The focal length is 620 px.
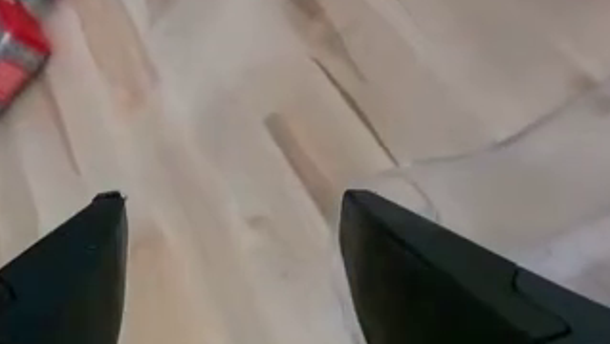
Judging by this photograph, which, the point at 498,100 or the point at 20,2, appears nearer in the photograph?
the point at 498,100

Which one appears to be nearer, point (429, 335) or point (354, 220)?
point (429, 335)

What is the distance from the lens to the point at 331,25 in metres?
0.356

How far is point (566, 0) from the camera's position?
0.299 m

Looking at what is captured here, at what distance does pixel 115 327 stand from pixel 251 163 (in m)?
0.260

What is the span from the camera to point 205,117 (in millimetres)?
379

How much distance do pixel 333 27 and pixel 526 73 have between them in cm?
10.6

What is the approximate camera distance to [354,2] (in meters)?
0.353

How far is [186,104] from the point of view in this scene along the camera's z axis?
15.35 inches

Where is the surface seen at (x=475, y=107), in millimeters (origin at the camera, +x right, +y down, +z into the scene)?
(76, -30, 304)

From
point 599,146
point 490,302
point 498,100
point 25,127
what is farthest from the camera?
point 25,127

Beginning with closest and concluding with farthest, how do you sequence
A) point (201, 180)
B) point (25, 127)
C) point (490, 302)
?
point (490, 302)
point (201, 180)
point (25, 127)

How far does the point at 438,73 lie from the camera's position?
0.317 m

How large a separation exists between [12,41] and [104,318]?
0.429 m

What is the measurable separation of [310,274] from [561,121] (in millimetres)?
130

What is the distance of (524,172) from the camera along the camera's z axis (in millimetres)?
285

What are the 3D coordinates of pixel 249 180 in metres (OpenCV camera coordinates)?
(-0.032, 0.005, 0.349)

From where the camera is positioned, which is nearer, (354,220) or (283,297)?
(354,220)

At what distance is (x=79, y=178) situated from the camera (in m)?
0.415

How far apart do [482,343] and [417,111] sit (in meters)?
0.245

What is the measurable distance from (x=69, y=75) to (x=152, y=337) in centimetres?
22.3

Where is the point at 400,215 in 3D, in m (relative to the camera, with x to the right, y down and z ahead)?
(0.015, 0.007, 0.105)

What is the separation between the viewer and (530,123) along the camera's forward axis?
0.952 feet
